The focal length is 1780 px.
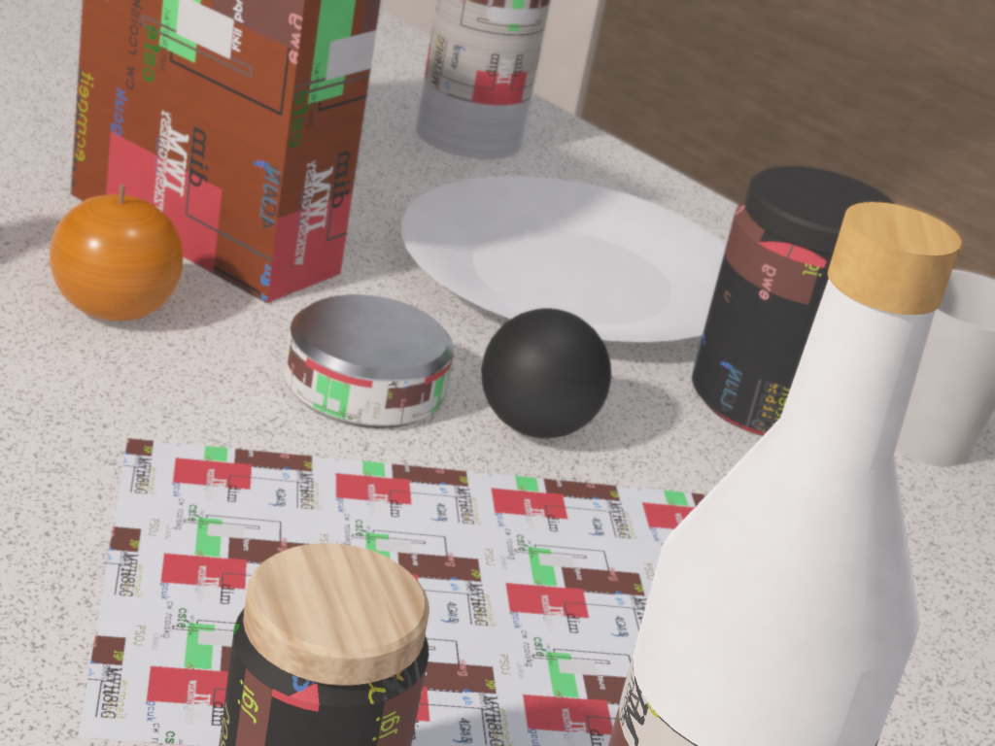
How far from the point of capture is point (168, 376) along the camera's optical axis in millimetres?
907

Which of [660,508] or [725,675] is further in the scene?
[660,508]

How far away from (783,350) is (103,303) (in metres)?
0.353

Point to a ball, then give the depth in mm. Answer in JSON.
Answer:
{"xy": [546, 373], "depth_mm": 876}

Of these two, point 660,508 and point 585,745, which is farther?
point 660,508

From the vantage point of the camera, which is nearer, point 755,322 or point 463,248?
point 755,322

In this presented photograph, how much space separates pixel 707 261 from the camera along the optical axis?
3.636ft

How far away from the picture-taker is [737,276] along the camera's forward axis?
93.2 centimetres

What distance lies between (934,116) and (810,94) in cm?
26.4

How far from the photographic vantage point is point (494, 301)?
1.014 metres

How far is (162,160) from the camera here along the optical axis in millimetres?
1006

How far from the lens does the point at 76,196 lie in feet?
3.483

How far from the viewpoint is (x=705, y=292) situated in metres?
1.076

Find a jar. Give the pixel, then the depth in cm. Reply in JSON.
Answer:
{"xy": [326, 652], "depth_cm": 57.3}

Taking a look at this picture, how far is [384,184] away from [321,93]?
8.40 inches

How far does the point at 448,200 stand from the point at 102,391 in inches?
12.12

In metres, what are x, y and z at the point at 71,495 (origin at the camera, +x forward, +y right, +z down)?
(0.804, -0.193, 0.056)

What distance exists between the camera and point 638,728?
1.696ft

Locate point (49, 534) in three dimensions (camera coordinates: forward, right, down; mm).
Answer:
(776, -196, 71)
